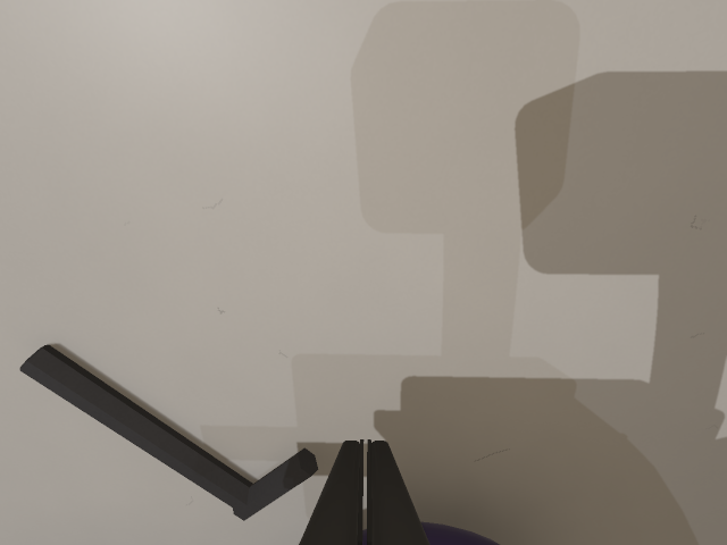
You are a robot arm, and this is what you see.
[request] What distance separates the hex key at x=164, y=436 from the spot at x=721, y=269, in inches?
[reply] Close to 5.7 in.
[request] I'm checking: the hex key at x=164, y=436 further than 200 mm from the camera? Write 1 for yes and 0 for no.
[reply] 0
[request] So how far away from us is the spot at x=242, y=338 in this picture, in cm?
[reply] Roughly 10.2 cm.
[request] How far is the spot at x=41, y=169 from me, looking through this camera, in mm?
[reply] Around 85 mm.
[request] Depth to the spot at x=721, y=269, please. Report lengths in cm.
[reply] Somewhere near 9.1 cm.
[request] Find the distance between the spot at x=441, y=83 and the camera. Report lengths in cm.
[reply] Its depth is about 7.6 cm.
